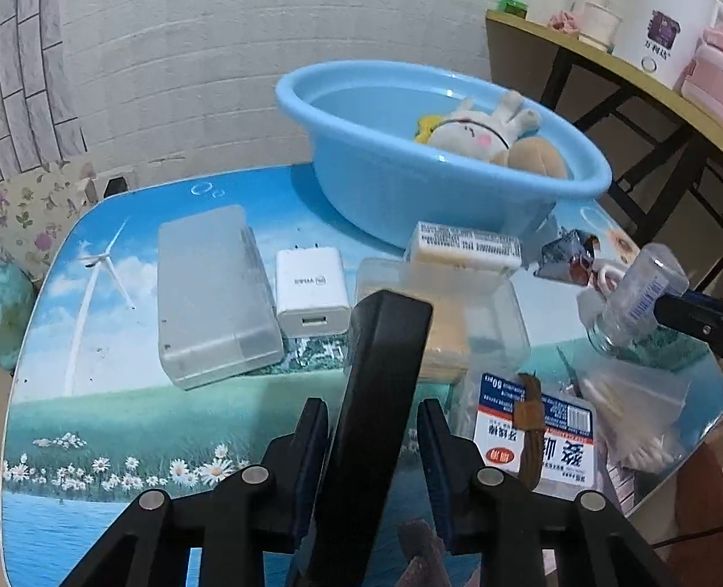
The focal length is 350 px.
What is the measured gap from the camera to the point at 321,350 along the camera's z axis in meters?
0.186

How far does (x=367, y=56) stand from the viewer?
24.24 inches

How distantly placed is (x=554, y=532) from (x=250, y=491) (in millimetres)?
70

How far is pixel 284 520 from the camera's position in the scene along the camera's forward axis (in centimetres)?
6.3

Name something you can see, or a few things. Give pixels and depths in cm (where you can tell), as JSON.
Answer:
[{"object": "frosted plastic case", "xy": [215, 296], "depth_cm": 16.6}, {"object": "plush rabbit", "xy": [477, 131], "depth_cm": 27.4}, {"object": "desk", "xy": [626, 79]}, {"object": "cotton swab pack", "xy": [642, 423], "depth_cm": 13.9}, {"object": "clear plastic bottle", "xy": [637, 302]}, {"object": "blue basin", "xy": [369, 188], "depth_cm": 20.2}]

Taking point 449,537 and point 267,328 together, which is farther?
point 267,328

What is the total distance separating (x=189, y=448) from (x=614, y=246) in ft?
1.343

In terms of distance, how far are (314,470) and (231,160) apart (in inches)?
31.00

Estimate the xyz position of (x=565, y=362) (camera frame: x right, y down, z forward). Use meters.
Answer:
(0.131, 0.042, 0.195)

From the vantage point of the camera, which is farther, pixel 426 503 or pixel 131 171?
pixel 131 171

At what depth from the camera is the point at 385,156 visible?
153 millimetres

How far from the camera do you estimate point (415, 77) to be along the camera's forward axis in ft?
1.026

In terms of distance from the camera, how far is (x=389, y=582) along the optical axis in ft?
0.359

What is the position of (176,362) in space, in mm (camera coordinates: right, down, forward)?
(-85, 30, 142)

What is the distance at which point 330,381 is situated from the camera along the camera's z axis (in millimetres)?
174

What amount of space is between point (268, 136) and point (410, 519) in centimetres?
76.9

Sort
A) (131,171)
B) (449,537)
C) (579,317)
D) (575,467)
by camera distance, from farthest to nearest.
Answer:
(131,171) → (579,317) → (575,467) → (449,537)

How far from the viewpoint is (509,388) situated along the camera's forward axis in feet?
0.471
